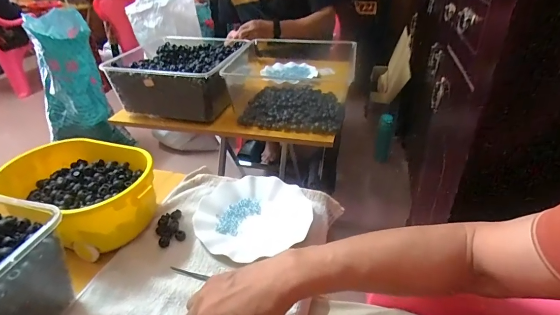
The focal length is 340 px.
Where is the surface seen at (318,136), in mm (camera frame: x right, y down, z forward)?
(94, -51, 828)

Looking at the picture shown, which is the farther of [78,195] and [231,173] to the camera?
[231,173]

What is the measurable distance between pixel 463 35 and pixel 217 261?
24.14 inches

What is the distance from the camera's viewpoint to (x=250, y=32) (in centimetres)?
122.5

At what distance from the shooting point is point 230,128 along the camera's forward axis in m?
0.85

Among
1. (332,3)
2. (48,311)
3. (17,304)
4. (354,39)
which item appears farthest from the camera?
(354,39)

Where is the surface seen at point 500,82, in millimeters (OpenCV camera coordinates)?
(416, -141, 644)

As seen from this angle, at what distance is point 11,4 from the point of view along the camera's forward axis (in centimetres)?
211.3

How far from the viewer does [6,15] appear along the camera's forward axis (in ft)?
7.03

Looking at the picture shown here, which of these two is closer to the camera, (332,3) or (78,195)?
(78,195)

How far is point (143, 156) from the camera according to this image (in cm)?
56.3

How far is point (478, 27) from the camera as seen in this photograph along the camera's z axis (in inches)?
24.96

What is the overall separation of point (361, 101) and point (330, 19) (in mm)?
563

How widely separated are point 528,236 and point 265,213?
0.36m

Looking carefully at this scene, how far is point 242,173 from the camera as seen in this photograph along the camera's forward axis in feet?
4.81

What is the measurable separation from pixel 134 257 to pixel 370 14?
5.806 ft

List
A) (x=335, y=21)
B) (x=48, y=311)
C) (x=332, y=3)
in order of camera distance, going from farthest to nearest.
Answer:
(x=332, y=3) > (x=335, y=21) > (x=48, y=311)

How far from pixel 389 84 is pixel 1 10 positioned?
2405 mm

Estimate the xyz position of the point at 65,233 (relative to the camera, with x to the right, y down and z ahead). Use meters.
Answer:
(-0.291, 0.103, 0.463)

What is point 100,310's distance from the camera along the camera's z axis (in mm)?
431

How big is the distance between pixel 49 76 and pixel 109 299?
1312 mm

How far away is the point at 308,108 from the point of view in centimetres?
97.0
